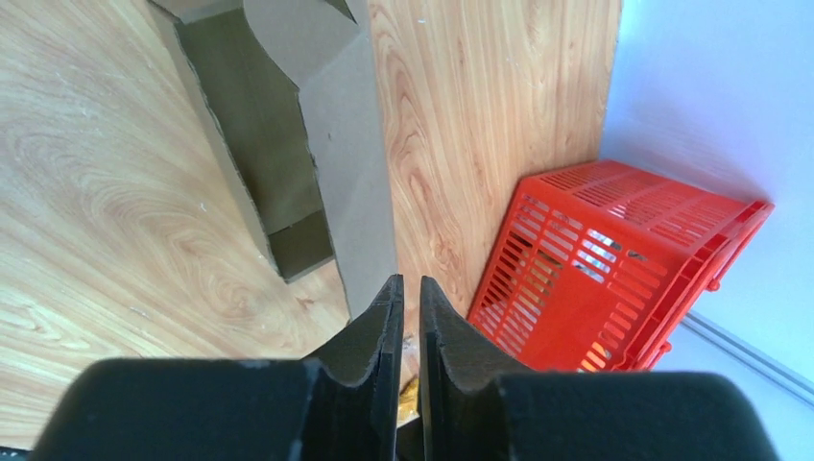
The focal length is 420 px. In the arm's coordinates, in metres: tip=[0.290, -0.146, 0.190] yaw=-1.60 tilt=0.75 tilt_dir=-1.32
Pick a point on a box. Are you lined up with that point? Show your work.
Box: pixel (250, 79)
Spot straight below the gripper: (218, 122)
Gap right in the picture ≈ 0.025 m
Gap up in the picture ≈ 0.021 m
Picture right, in the arm's axes = (cos(yaw), sin(yaw)) = (cos(-1.60), sin(-1.60)) = (-0.029, -1.000)
Picture up, in the arm's axes = (-sin(yaw), cos(yaw)) = (1.000, -0.029)
Move = gap right × picture right + gap up × picture up = 0.025 × (-0.029, -1.000) + 0.021 × (1.000, -0.029) = (0.020, -0.026) m
Target = tip + move = (0.290, -0.146) + (0.020, -0.026) = (0.310, -0.172) m
Length of the move = √(0.020² + (-0.026)²) = 0.033 m
Lined up (within 0.02 m)? 0.033 ≥ 0.02, so no
